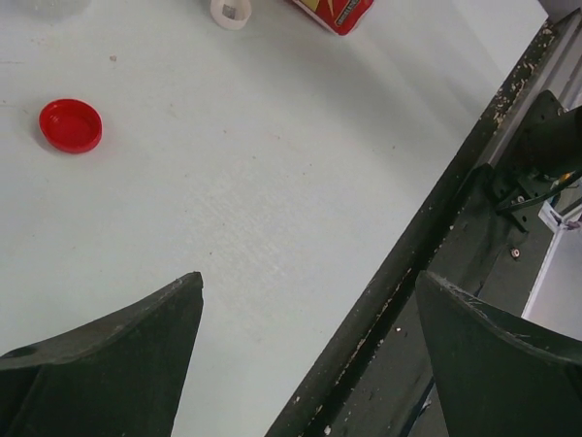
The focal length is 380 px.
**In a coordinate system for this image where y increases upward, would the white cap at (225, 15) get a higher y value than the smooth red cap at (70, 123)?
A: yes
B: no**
A

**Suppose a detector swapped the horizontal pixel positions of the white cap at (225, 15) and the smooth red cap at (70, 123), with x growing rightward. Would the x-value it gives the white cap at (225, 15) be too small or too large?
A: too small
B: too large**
A

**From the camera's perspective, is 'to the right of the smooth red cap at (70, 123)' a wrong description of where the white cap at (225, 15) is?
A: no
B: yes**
A

